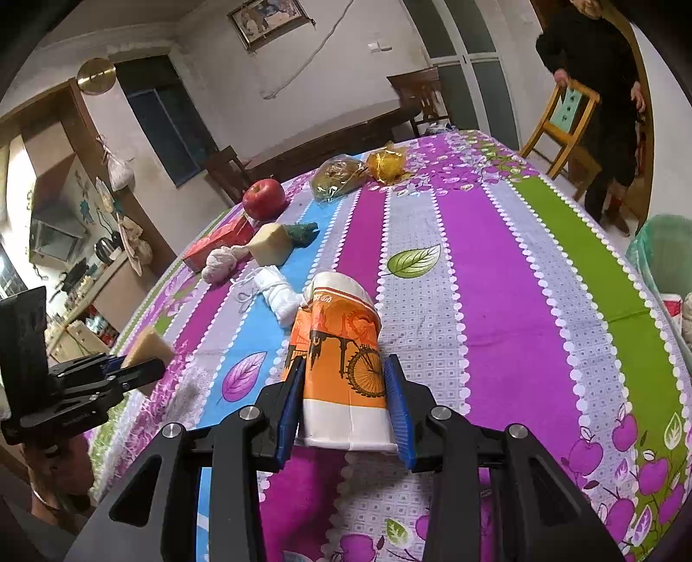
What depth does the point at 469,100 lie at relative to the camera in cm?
165.9

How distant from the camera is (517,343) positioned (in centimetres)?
12.8

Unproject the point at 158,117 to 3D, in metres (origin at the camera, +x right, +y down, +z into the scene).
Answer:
(-1.483, -1.411, 1.356)

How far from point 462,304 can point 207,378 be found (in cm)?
22.0

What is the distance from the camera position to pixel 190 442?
0.214 feet

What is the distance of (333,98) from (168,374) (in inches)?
92.10

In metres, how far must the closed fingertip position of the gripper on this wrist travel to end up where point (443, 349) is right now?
0.060

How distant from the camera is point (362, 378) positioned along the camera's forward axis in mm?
108

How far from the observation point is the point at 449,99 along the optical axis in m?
1.701

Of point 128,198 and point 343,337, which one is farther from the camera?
point 128,198

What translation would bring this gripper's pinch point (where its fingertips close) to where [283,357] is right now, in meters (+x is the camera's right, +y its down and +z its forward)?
(-0.048, 0.011, 0.064)

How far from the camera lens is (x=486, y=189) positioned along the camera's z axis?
0.259 meters

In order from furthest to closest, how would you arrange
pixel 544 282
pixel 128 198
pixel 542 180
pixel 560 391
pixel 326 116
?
pixel 326 116
pixel 128 198
pixel 542 180
pixel 544 282
pixel 560 391

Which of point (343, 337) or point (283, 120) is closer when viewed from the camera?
point (343, 337)

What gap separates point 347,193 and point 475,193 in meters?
0.207

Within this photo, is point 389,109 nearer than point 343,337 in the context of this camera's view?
No

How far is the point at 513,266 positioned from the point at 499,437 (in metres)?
0.142

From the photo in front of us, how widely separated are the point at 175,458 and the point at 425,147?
0.578m

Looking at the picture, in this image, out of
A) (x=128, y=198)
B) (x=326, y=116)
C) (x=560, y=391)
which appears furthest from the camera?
(x=326, y=116)

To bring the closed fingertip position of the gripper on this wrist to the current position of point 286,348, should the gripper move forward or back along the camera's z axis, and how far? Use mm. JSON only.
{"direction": "forward", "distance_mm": 71}

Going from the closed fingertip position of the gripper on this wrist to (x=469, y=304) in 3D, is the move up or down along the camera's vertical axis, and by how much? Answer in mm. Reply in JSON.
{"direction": "up", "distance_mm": 30}

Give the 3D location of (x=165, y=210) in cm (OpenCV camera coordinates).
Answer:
(-119.0, -55.7, 140.5)

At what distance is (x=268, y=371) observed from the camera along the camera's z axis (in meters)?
0.189

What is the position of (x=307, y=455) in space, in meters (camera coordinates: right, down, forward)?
(-0.022, 0.091, 0.130)

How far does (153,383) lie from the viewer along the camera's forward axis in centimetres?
16.9

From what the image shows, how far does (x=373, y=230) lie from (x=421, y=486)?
0.243 m

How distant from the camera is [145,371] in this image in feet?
0.513
